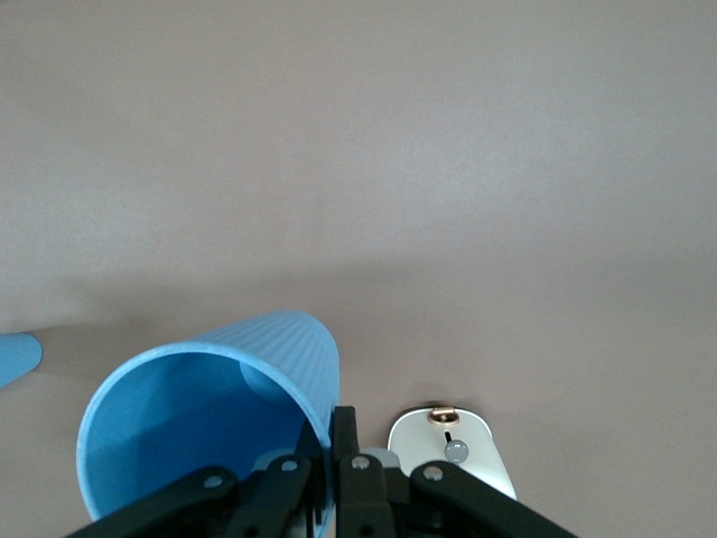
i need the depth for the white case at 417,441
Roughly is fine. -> Looks like 50 cm.
